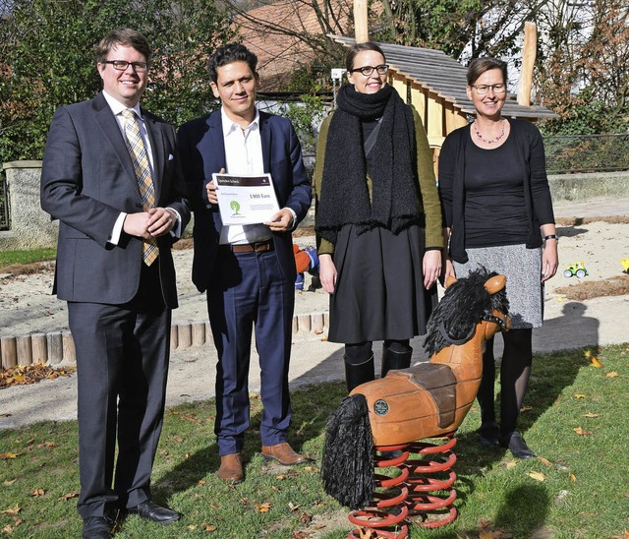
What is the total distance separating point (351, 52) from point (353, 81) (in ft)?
0.52

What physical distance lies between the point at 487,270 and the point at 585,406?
169cm

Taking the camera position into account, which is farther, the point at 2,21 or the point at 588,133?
the point at 588,133

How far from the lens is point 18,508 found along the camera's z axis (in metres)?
4.29

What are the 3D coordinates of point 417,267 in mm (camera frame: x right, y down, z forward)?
(579, -14, 4410)

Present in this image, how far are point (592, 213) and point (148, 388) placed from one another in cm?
1508

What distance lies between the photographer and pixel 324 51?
76.0 ft

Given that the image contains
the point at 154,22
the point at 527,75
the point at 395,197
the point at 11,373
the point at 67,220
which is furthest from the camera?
the point at 154,22

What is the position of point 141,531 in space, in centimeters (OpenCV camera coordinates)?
(-87, 131, 392)

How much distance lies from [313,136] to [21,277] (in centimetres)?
869

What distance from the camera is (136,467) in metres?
4.06

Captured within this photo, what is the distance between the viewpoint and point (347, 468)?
3328mm

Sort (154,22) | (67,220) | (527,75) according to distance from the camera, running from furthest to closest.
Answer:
(154,22), (527,75), (67,220)

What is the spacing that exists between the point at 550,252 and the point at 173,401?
3.21 metres

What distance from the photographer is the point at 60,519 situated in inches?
164

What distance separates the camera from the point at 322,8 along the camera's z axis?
91.0 feet

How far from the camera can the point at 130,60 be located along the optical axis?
12.1 ft

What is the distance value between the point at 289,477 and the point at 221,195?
1698 mm

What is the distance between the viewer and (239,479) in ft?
14.9

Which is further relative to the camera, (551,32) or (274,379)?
(551,32)

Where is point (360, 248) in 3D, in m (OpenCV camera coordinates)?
(0.26, -0.12, 4.38)

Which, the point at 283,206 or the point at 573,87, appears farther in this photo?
the point at 573,87

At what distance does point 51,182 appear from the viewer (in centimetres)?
362
